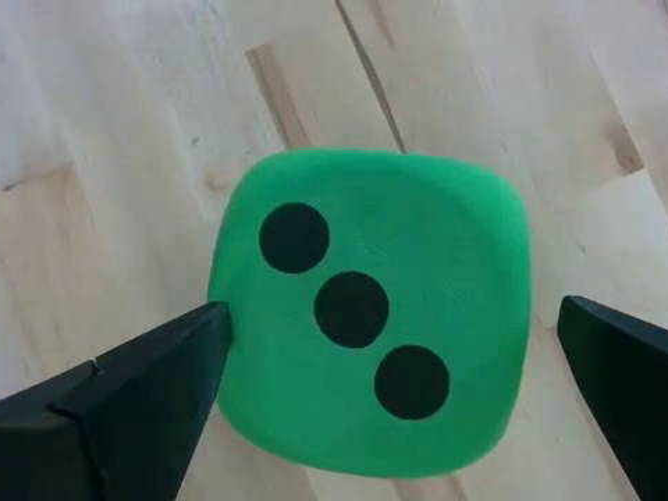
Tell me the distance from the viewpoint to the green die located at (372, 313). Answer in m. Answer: 0.105 m, roughly.
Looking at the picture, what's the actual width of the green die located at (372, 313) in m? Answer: Probably around 0.070 m.
